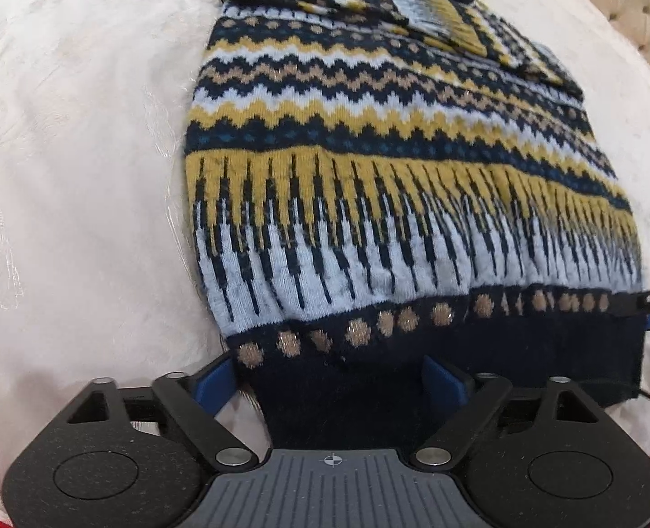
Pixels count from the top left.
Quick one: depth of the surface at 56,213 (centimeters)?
It's about 12.8 cm away.

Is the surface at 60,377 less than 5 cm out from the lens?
No.

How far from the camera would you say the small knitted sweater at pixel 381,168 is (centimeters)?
I'd say 17.0 cm.

